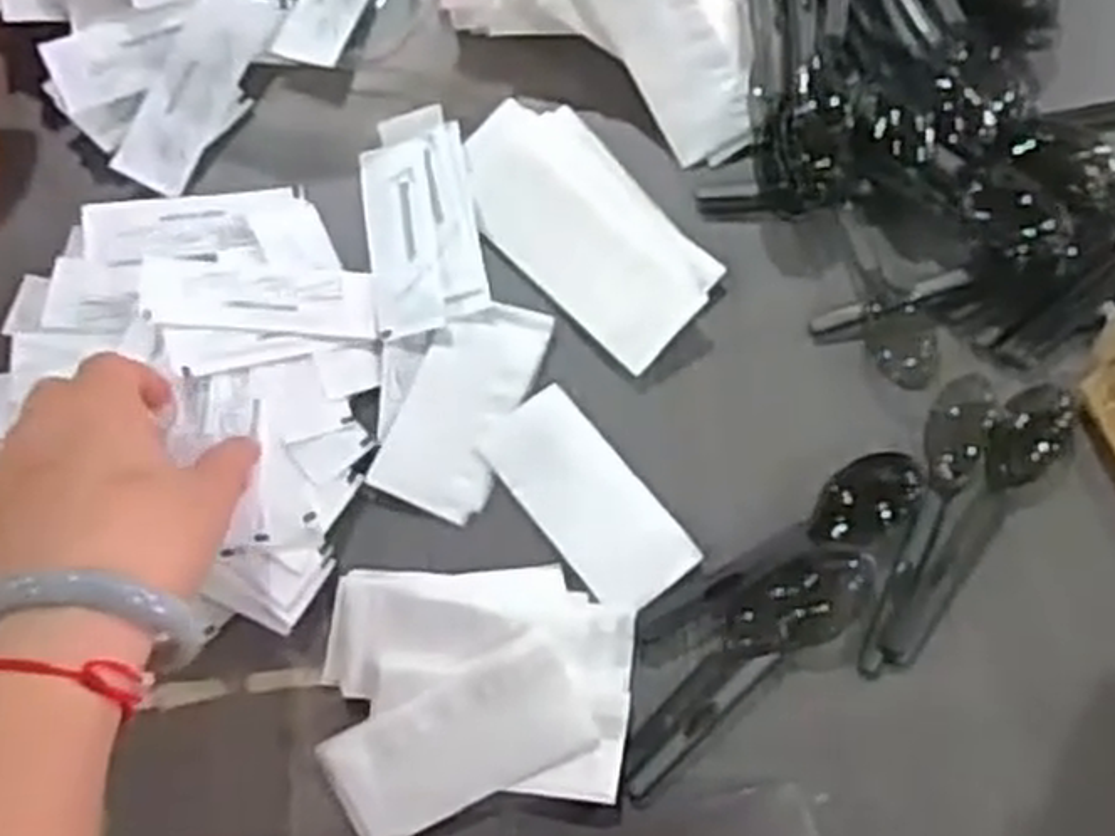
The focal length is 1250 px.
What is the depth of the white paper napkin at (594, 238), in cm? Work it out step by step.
Edges: (481, 125), (684, 328)
Actual size ≈ 12.4 cm
Size in the image = √((684 − 481)² + (328 − 125)²) = 287 px
Distance = focal length × actual size / size in the image = 1250 × 12.4 / 287 = 54.0 cm
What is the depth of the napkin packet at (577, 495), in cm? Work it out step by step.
Edges: (513, 409), (663, 592)
Actual size ≈ 9.8 cm
Size in the image = √((663 − 513)² + (592 − 409)²) = 237 px
Distance = focal length × actual size / size in the image = 1250 × 9.8 / 237 = 51.7 cm
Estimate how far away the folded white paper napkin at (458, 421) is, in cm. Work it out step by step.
Edges: (506, 305), (419, 508)
Actual size ≈ 9.3 cm
Size in the image = √((506 − 419)² + (508 − 305)²) = 221 px
Distance = focal length × actual size / size in the image = 1250 × 9.3 / 221 = 52.6 cm
